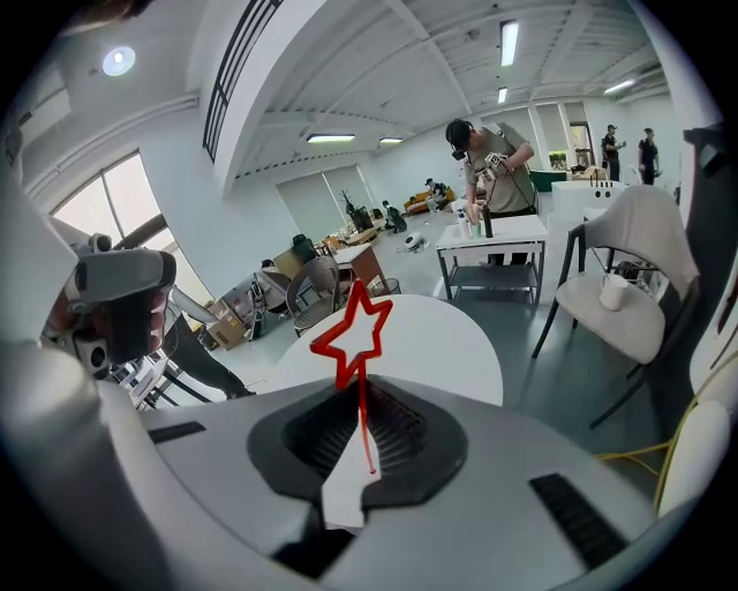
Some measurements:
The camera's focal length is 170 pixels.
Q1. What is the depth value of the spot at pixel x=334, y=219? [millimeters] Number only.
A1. 4911

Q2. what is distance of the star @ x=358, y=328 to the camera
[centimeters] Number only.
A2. 46.5

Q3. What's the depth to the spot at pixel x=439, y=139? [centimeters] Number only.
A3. 399.7

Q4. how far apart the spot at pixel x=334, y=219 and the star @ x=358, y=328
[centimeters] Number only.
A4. 507.5

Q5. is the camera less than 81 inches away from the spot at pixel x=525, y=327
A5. yes

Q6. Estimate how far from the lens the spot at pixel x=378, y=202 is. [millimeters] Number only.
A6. 5738

